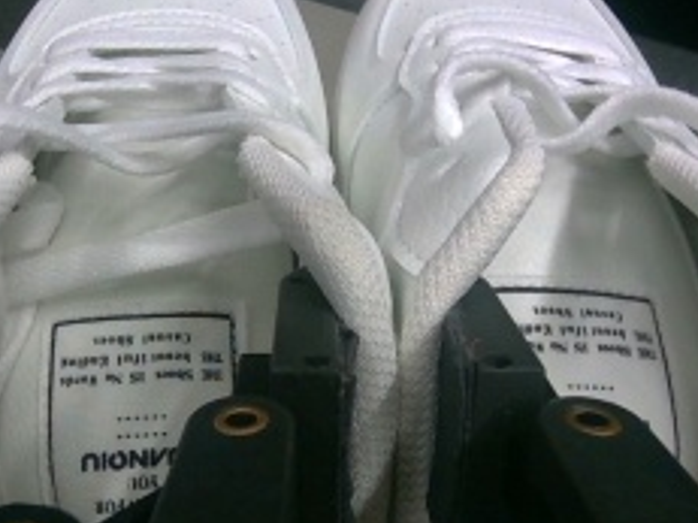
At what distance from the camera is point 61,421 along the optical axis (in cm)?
12.2

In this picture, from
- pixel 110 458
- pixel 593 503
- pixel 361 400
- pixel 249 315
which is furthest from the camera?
pixel 249 315

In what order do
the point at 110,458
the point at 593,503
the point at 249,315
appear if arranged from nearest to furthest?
1. the point at 593,503
2. the point at 110,458
3. the point at 249,315

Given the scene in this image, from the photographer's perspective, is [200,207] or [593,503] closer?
[593,503]

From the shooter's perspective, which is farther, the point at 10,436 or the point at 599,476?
the point at 10,436

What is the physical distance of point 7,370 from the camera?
12.4cm

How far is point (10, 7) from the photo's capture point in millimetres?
1481

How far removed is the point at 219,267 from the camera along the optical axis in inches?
5.63

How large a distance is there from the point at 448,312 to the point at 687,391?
69 millimetres

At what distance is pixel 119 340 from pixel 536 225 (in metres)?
0.09

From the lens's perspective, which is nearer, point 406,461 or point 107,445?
point 406,461

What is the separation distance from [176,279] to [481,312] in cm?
7.4

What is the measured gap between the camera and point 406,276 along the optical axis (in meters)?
0.10

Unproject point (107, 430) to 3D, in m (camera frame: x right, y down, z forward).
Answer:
(-0.047, 0.033, 0.123)

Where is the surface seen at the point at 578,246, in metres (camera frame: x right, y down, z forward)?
(0.050, -0.003, 0.147)

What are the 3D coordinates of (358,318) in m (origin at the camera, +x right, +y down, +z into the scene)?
(0.001, 0.008, 0.093)

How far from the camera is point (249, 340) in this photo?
139 millimetres

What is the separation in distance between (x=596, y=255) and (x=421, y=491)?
7.9 cm

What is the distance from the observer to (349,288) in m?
0.10

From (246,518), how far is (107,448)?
7.4cm

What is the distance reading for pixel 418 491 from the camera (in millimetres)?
90

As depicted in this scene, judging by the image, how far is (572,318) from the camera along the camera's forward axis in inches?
5.42
